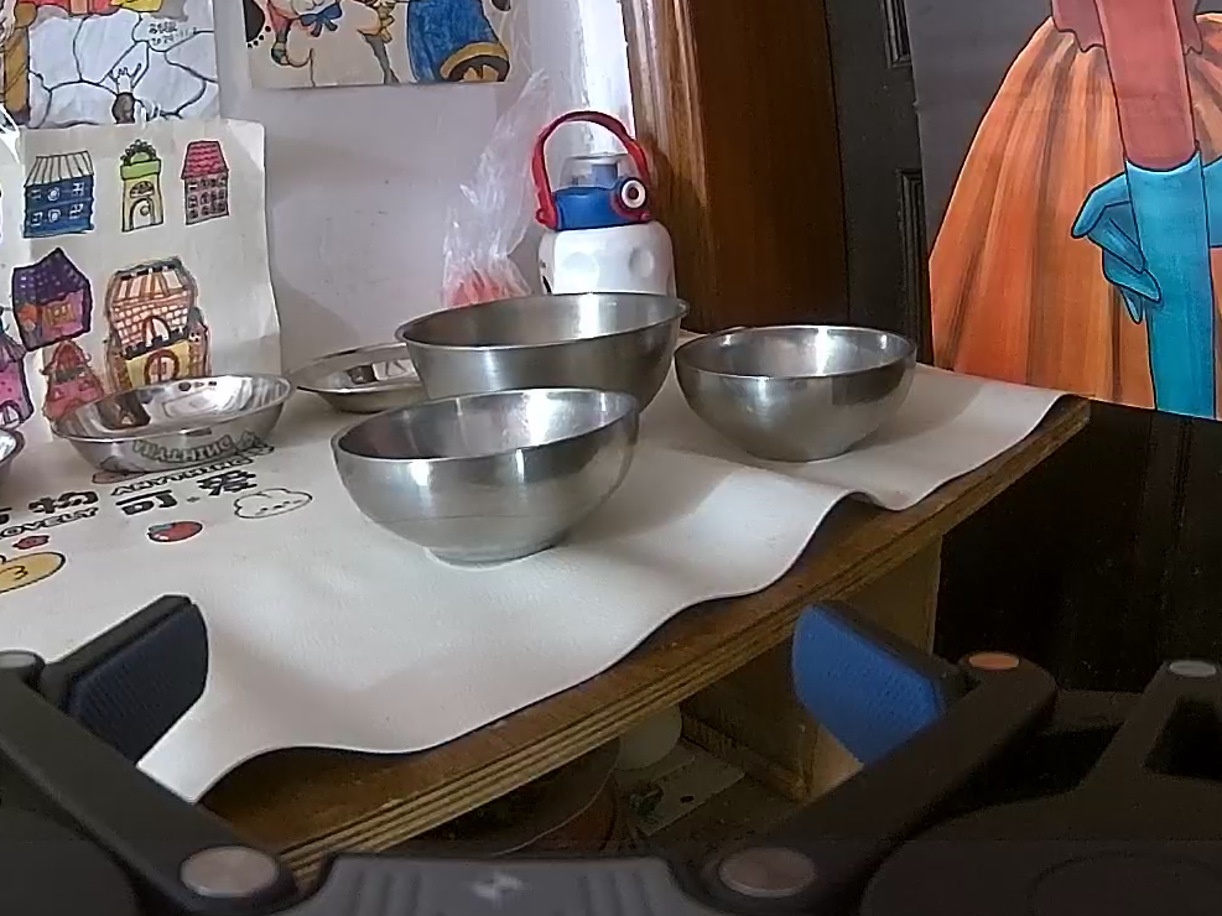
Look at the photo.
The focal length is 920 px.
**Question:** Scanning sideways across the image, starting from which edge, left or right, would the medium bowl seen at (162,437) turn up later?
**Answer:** Right

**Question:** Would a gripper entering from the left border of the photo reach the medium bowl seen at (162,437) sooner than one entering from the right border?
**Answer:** Yes

